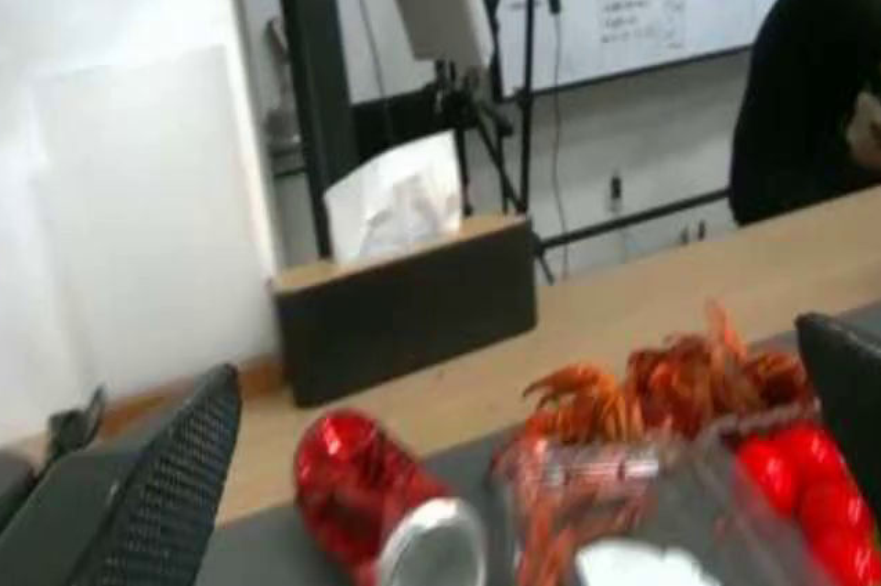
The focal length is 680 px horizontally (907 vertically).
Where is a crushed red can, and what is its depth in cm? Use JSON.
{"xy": [411, 543], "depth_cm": 29.7}
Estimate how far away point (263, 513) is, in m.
0.444
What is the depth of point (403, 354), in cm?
55.4
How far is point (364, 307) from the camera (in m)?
0.534
